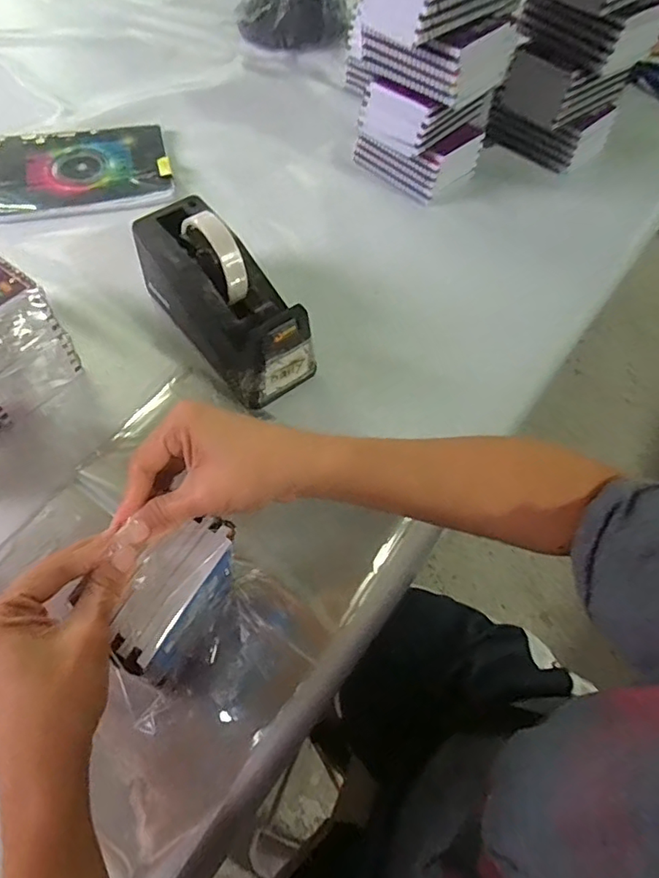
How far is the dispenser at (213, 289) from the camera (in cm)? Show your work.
Edge pixels: (153, 211), (297, 386)
True span: about 21.8 cm
Apparent span = sqrt((297 - 153)^2 + (386 - 211)^2) = 227 px
Focal length: about 550 px
Distance = focal length * true span / apparent span = 550 * 21.8 / 227 = 52.8 cm
